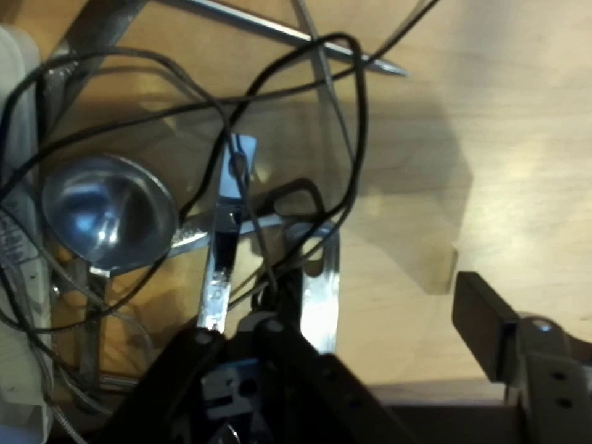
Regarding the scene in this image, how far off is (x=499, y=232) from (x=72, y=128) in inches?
6.13

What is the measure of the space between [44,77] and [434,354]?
180 mm

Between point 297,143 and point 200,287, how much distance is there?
0.225ft

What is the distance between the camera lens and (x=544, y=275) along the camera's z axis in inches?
7.04

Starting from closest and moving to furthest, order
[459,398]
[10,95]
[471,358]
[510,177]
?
1. [459,398]
2. [10,95]
3. [510,177]
4. [471,358]

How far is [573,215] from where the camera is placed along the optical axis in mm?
168

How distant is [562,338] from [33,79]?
0.159 meters

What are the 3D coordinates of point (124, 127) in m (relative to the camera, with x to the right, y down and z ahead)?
(-0.057, -0.031, 0.150)

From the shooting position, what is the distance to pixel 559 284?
181mm

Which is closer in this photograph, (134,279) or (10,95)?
(10,95)

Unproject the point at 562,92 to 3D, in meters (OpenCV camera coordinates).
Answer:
(0.086, -0.042, 0.148)

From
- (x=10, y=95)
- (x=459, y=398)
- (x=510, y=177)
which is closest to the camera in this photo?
(x=459, y=398)

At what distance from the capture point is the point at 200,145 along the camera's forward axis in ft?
0.504

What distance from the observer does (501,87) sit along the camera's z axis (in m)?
0.147

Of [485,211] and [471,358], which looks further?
[471,358]

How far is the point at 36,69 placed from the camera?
13.5 cm

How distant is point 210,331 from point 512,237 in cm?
11.9

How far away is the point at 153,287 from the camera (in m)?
0.177

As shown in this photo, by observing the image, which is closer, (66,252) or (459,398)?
(459,398)

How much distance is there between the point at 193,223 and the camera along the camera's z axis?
0.534 feet

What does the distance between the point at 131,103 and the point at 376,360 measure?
0.142m

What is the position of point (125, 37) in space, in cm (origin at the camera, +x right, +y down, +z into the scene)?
(-5.2, -5.6, 13.8)

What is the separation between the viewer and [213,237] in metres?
0.164
